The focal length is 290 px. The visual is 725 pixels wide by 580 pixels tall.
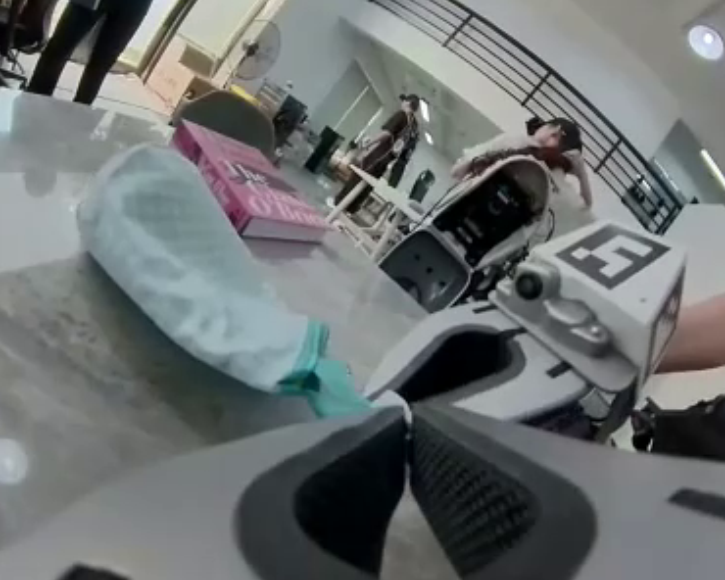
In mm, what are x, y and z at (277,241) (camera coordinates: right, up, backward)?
(-106, 58, -359)

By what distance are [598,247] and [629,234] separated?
0.96 inches

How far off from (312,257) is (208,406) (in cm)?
26.1

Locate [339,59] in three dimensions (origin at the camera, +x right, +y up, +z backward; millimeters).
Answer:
(-477, 3800, -4093)

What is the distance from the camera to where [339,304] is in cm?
34.5

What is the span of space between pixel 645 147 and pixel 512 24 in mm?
2804

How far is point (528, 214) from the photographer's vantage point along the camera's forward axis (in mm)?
1014

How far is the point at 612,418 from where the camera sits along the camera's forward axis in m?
0.120

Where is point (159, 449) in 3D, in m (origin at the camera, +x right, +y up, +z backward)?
(-0.097, -0.077, -0.122)

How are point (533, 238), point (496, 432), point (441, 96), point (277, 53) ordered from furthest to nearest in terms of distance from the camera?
point (441, 96) > point (277, 53) > point (533, 238) > point (496, 432)

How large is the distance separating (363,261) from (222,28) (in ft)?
13.405

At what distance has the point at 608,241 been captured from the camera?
142 millimetres

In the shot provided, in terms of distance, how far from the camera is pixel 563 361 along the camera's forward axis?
128 mm

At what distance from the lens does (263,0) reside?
2582 mm

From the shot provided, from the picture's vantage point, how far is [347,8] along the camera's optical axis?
10.722 feet

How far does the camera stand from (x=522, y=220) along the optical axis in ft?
3.379

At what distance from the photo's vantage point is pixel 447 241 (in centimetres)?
109.5

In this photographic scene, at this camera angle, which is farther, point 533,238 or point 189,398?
point 533,238

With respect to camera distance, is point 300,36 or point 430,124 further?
point 430,124

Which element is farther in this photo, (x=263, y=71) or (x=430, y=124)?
(x=430, y=124)

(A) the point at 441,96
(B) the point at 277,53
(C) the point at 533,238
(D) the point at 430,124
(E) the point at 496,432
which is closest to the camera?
(E) the point at 496,432

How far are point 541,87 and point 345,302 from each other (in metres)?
4.756

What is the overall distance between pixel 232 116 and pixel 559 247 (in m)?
1.132
